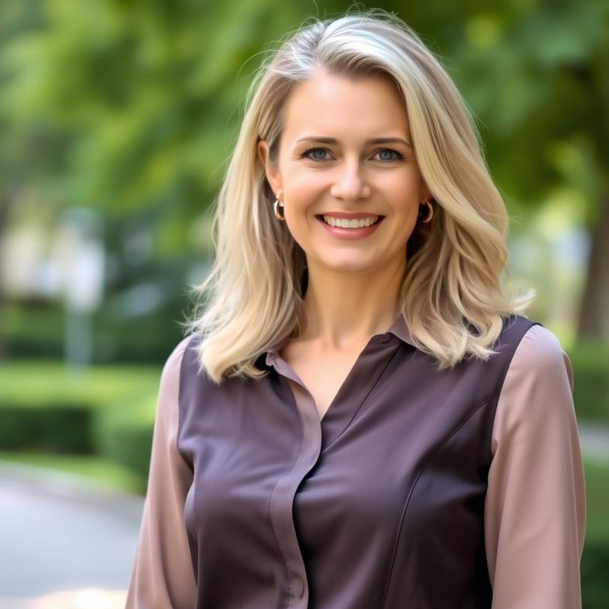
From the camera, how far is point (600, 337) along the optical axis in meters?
24.7

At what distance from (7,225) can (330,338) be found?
30.5 m

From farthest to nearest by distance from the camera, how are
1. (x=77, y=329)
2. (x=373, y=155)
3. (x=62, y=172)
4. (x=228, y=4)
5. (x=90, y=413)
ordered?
(x=77, y=329), (x=62, y=172), (x=90, y=413), (x=228, y=4), (x=373, y=155)

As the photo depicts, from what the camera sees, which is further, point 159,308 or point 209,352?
point 159,308

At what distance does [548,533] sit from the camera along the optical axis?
2.15 metres

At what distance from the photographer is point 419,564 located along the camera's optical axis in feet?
7.19

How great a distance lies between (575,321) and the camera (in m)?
26.1

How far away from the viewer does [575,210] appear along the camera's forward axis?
14661 millimetres

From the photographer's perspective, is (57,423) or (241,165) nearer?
(241,165)

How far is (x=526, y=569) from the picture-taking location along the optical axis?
216cm

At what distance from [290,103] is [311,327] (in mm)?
431

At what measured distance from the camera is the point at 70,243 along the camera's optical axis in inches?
1679

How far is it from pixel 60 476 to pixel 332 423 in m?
11.4

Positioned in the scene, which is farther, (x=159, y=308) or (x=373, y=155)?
(x=159, y=308)

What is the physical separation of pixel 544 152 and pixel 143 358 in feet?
84.1

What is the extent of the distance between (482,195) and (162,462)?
30.1 inches

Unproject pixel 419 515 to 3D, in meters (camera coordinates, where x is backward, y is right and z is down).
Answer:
(-2.18, 0.19, 0.34)

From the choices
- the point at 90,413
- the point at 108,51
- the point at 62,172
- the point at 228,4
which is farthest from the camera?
the point at 62,172

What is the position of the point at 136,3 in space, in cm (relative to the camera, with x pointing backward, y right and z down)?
(-737, -90, -162)

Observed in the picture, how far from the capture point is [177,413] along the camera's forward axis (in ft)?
8.36

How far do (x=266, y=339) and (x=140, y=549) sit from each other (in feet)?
1.49

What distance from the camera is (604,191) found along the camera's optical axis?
28.8ft

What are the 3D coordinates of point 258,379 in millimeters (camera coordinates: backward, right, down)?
(-2498, -85, 137)
